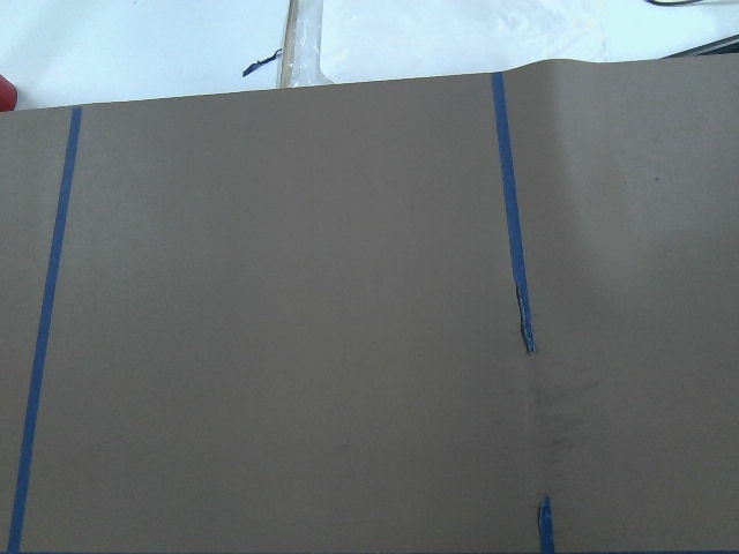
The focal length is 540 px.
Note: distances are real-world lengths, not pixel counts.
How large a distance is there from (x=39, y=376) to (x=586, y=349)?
1.460 ft

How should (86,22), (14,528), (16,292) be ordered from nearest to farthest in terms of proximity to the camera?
1. (14,528)
2. (16,292)
3. (86,22)

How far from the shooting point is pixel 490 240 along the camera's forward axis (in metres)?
0.446

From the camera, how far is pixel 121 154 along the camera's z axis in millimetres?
503

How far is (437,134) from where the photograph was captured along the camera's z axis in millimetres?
480

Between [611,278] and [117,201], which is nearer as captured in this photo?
[611,278]

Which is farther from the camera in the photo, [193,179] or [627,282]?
[193,179]

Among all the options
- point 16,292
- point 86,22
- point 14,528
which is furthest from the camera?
point 86,22

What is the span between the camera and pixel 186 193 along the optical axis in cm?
48.5

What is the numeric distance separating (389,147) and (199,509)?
0.336 metres

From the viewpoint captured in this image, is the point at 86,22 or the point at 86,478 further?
the point at 86,22

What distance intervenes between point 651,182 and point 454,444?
0.272 metres

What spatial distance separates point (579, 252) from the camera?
0.437 metres

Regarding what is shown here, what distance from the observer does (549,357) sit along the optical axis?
41.5cm

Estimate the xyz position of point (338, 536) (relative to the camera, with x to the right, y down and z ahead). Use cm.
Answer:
(-2.3, 18.7, 39.2)

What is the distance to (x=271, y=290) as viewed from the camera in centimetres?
45.1

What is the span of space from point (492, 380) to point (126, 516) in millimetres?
299

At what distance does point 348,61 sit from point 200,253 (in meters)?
0.296

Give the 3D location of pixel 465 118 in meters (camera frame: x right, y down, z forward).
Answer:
(0.086, -0.145, 0.482)

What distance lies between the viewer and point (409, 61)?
0.606 m

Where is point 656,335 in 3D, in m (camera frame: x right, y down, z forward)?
(0.220, 0.042, 0.412)

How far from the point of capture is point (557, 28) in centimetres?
60.9

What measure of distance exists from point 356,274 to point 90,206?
0.255 m
